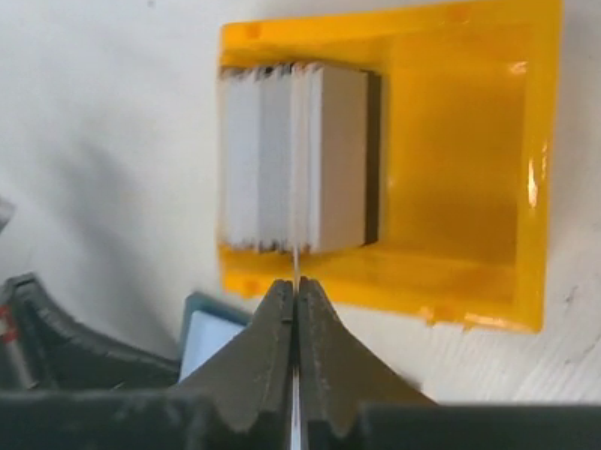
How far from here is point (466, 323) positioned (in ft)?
0.714

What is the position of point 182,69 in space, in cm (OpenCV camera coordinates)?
(-7.4, -9.7, 36.7)

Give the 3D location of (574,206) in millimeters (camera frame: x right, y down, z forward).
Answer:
(125, -9, 266)

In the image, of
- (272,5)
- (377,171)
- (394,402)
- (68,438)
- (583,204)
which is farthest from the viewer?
(272,5)

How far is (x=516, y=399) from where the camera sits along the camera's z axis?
29.1 cm

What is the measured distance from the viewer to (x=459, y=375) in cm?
30.4

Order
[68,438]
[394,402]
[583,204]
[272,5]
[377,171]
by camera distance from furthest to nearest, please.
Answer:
[272,5] > [377,171] > [583,204] > [394,402] > [68,438]

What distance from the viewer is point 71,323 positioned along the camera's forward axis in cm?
34.3

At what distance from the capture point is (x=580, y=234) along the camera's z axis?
266 millimetres

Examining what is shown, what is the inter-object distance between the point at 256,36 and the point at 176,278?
0.191 m

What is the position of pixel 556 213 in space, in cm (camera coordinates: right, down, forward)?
(11.9, -0.5, 27.0)

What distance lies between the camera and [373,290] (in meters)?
0.252

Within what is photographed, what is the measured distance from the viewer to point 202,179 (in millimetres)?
369

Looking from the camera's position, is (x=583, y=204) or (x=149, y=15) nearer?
(x=583, y=204)

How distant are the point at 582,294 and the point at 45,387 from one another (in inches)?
11.10

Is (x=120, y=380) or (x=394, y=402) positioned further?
(x=120, y=380)

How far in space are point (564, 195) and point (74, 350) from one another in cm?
27.5

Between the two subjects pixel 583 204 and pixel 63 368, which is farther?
pixel 63 368

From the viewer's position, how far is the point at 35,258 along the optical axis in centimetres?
45.9

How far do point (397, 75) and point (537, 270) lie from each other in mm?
136

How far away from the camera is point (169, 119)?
14.82 inches

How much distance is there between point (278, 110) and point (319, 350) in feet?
0.613

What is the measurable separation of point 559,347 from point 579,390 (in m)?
0.022
